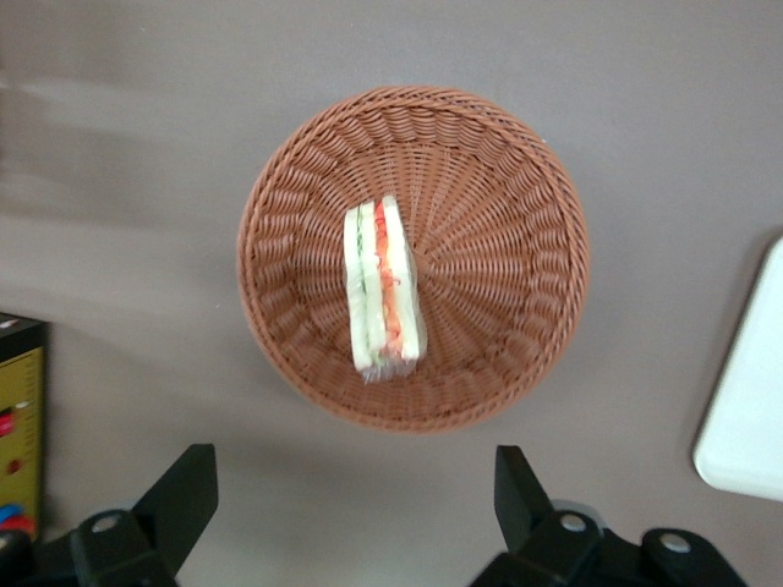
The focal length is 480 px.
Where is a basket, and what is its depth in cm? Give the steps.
Pixel: (489, 257)
Edge pixels: (237, 259), (587, 259)
Span in the image = 587 - 237 = 350 px
Physical span ≈ 28.9 cm
Distance from the camera = focal length * physical span / span in the image = 480 * 28.9 / 350 = 39.6 cm
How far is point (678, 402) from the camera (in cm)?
46.8
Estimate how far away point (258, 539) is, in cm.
52.9
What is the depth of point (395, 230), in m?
0.379
